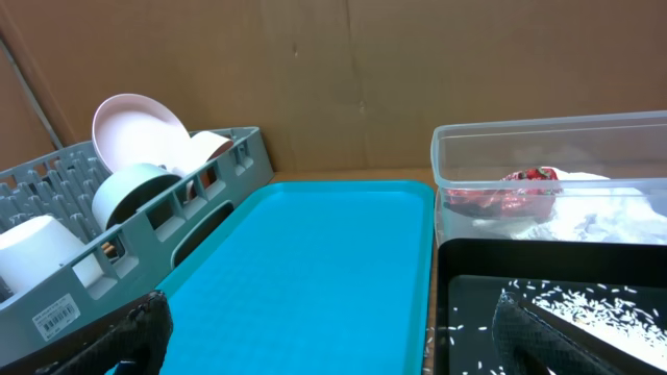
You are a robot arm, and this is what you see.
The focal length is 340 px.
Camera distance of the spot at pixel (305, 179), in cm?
65.2 cm.
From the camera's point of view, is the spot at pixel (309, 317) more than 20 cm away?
Yes.
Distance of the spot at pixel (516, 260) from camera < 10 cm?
No.
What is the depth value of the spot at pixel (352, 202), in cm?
53.5 cm.
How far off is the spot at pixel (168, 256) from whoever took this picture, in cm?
41.6 cm.
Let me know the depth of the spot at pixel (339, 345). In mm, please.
300 mm.
